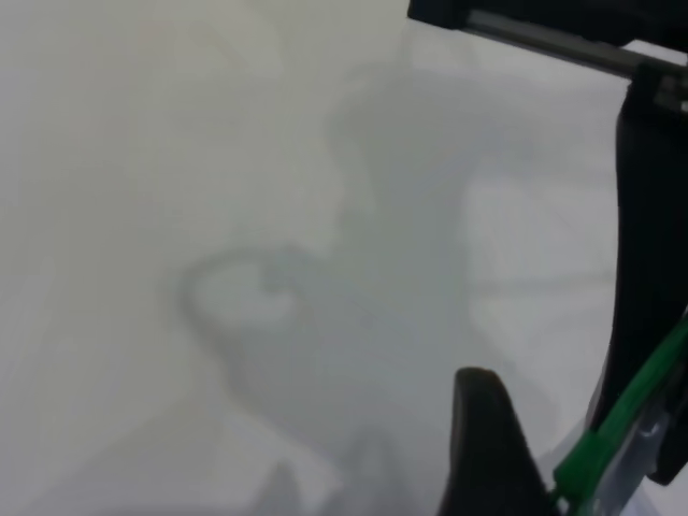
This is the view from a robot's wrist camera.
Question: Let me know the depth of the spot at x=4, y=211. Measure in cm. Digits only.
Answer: 27.3

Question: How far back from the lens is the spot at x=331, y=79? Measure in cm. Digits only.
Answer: 34.8

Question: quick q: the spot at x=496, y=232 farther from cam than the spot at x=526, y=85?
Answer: nope

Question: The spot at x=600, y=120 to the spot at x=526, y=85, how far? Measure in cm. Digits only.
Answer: 4.7

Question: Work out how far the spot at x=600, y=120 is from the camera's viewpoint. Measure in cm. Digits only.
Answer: 38.2

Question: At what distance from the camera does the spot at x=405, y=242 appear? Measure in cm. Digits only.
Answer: 31.4

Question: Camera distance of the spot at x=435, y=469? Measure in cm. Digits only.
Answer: 27.0

